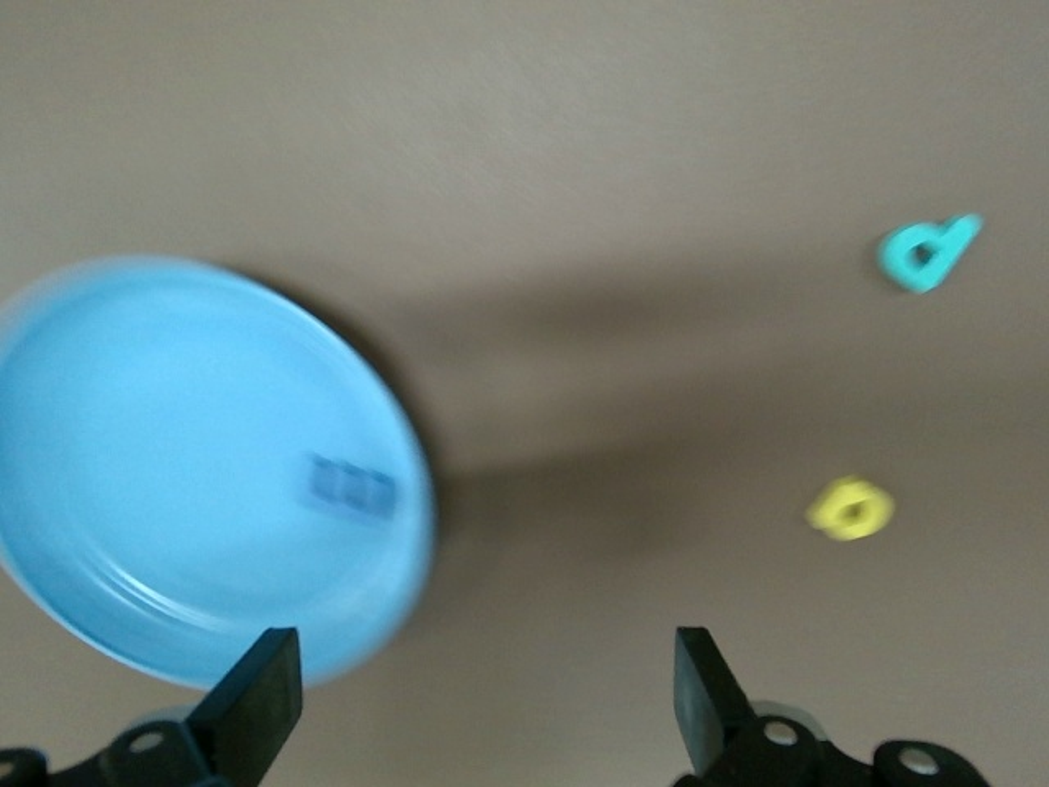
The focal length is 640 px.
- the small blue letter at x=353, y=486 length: 4.1 centimeters
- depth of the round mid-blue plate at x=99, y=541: 29.5 centimeters
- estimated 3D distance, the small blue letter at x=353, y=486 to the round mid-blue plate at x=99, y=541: 12.8 centimeters
